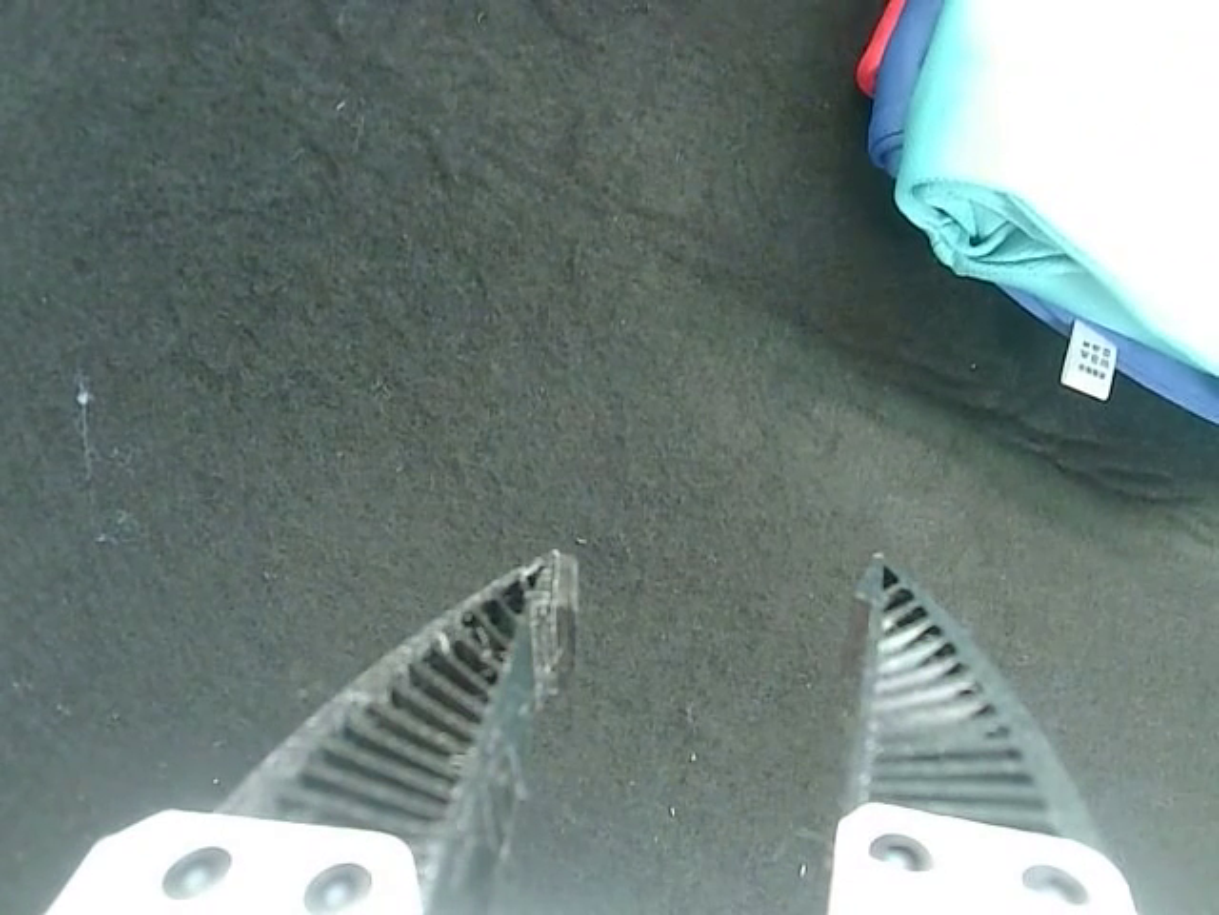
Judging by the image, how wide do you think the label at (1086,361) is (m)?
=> 0.014 m.
